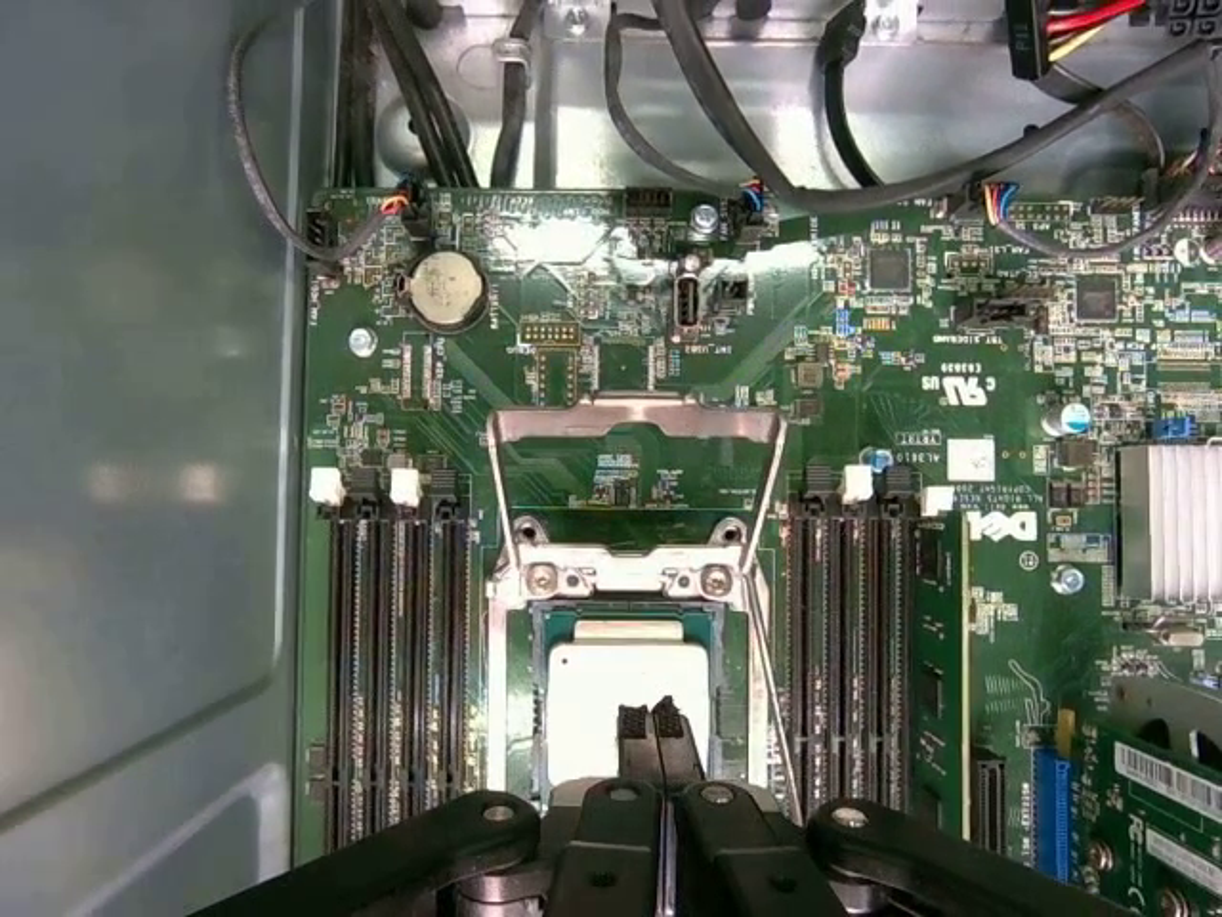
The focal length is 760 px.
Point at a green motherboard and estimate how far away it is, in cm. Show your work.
Location: (927, 390)
Edge pixels: (303, 530), (1119, 558)
Size in pixels = √((1119 − 303)² + (558 − 530)²) = 816 px
Real size ≈ 22.5 cm
Distance from the camera = focal length × real size ÷ size in pixels = 760 × 22.5 ÷ 816 = 21.0 cm
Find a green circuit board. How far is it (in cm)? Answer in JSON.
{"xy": [854, 325], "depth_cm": 21.0}
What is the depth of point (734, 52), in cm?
22.6
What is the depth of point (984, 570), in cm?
20.7
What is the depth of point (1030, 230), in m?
0.211
